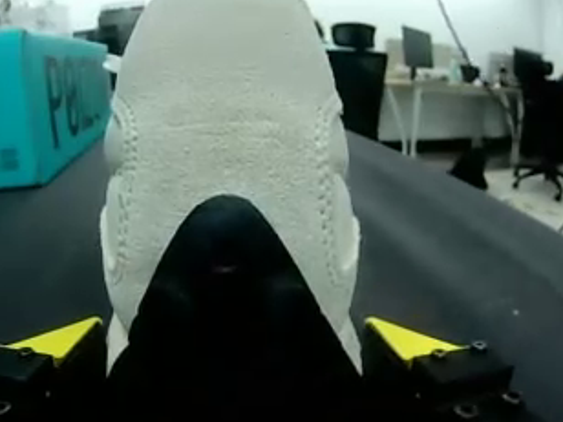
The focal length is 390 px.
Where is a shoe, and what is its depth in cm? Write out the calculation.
Pixel: (223, 101)
Edges: (110, 170), (346, 170)
Apparent size = 346 - 110 = 236 px
True size ≈ 6.3 cm
Depth = focal length × true size / apparent size = 390 × 6.3 / 236 = 10.4 cm
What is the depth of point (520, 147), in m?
2.802
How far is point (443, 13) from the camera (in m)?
3.123
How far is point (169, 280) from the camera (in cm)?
7.9
